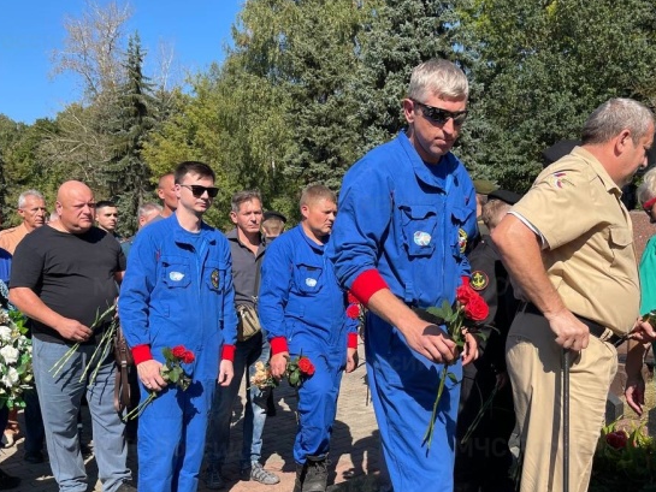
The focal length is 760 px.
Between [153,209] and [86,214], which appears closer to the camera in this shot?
[86,214]

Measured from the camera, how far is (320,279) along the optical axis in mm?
5676

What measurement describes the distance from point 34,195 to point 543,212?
21.2ft

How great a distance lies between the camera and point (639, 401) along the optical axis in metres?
3.89

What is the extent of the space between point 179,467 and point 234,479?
1.89 metres

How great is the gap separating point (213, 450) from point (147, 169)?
41.9 metres

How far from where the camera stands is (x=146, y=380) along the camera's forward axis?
4438 millimetres

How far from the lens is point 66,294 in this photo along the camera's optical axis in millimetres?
5922

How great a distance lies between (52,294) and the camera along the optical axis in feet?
19.4

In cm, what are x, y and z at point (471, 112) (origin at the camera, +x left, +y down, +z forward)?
(-507, -472, 2693)

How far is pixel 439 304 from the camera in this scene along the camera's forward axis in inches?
124

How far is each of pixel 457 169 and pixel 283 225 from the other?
7143 mm

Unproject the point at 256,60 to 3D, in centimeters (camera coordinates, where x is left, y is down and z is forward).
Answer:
(327, -861, 3643)

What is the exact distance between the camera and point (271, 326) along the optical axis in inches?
219

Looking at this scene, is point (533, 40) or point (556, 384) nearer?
point (556, 384)

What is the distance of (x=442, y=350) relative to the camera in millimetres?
2598

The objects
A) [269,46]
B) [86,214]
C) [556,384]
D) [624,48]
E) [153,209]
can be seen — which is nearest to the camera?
[556,384]

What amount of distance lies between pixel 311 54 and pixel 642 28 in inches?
562

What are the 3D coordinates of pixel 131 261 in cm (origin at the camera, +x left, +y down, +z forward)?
(119, 10, 477)

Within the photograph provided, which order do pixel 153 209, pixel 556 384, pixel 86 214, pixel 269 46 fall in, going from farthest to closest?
pixel 269 46 → pixel 153 209 → pixel 86 214 → pixel 556 384

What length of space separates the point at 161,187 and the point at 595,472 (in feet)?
15.5

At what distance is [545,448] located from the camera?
3.01 m
